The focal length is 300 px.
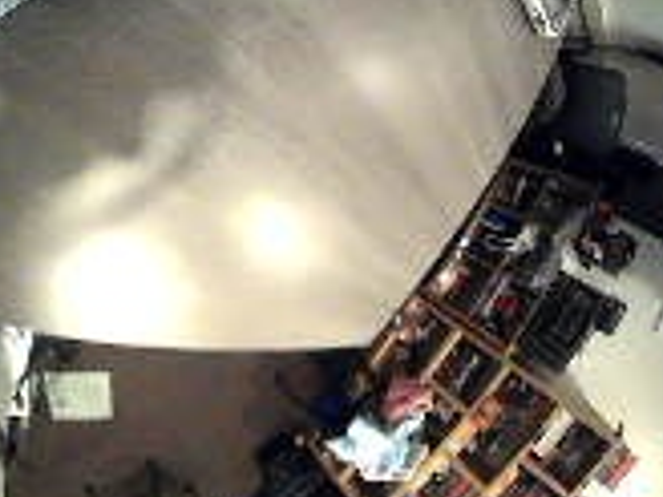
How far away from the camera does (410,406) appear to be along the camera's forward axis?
127.2cm

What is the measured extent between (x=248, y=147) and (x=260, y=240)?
0.10 meters

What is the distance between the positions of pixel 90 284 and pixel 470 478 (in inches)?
79.99

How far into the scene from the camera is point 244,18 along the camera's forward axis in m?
0.22

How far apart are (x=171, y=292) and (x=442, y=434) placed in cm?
211.3

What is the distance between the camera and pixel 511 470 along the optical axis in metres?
1.27

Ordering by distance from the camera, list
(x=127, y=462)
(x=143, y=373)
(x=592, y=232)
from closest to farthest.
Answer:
(x=143, y=373) < (x=127, y=462) < (x=592, y=232)

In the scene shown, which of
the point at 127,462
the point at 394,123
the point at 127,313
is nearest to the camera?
the point at 127,313

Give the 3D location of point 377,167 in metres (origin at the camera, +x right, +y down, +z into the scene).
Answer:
(0.058, -0.102, 0.374)

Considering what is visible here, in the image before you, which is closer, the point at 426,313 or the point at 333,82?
the point at 333,82

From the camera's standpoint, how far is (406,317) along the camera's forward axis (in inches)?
80.81

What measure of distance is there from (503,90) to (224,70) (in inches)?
18.66

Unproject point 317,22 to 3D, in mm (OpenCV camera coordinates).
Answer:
(-15, -218, 254)

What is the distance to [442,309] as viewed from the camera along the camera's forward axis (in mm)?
1939

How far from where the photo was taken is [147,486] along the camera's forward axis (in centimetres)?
138.2

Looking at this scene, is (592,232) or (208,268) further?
(592,232)

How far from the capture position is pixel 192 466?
1541 mm

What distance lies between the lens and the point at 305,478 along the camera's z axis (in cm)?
161.8

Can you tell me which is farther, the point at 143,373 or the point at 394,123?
the point at 143,373

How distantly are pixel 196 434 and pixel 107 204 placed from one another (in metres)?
1.76

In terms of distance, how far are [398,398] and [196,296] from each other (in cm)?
128.4

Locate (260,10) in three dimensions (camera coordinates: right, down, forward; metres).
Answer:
(-0.062, -0.209, 0.223)

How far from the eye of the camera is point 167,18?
7.34 inches
